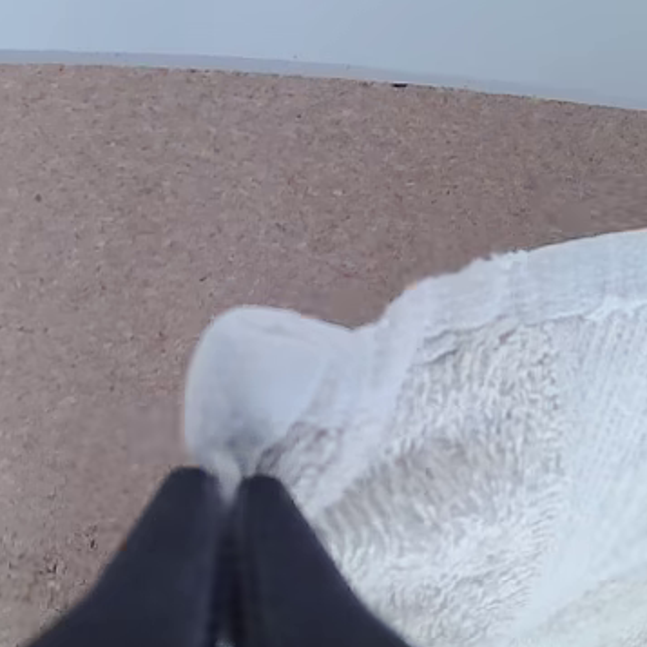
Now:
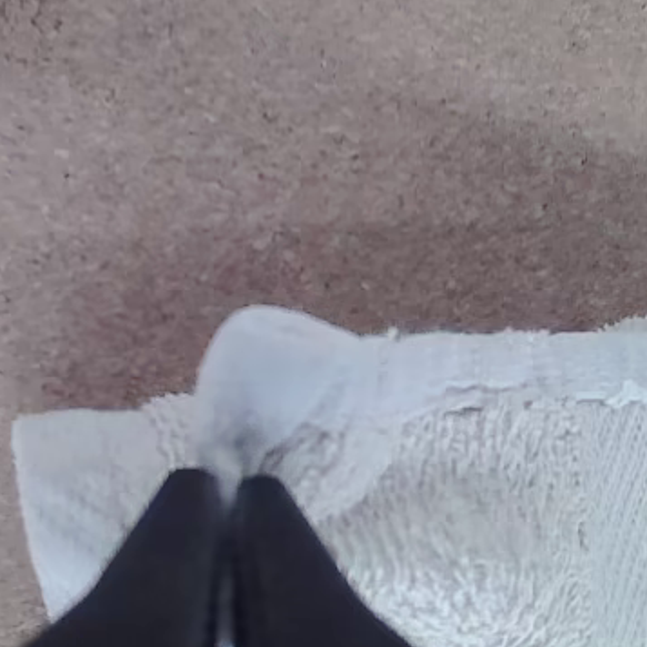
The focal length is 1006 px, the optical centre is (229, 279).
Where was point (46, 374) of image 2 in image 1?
out of view
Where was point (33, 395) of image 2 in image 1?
out of view
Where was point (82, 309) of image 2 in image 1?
out of view
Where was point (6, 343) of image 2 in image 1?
out of view
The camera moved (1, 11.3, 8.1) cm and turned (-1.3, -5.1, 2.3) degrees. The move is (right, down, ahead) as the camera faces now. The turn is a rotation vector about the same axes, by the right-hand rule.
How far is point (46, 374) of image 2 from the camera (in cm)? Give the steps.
Match in image 1: out of view, so can't triangulate
Depth by eye ≈ 14.6 cm
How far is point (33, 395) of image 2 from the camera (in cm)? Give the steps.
Match in image 1: out of view, so can't triangulate
Depth by eye ≈ 14.6 cm
